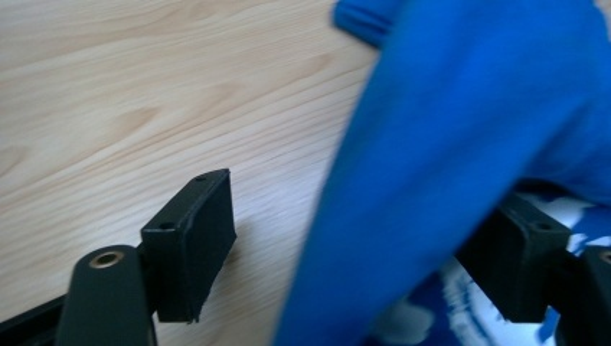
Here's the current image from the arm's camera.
**How far are the point at (x=52, y=133) and the point at (x=345, y=19) from each other in m?**
0.143 metres.

**How far are the point at (x=444, y=129) and the point at (x=107, y=62) from each other in m?**
0.149 metres.

**How far are the point at (x=56, y=273) and the point at (x=373, y=273) from each other in m?**
0.101 metres.

**The point at (x=520, y=260) is it farther from camera than the point at (x=444, y=129)? Write 1 for yes and 0 for no.**
0

**How far does the point at (x=107, y=62) lie from the point of view of this shot in m?**
0.145 metres.

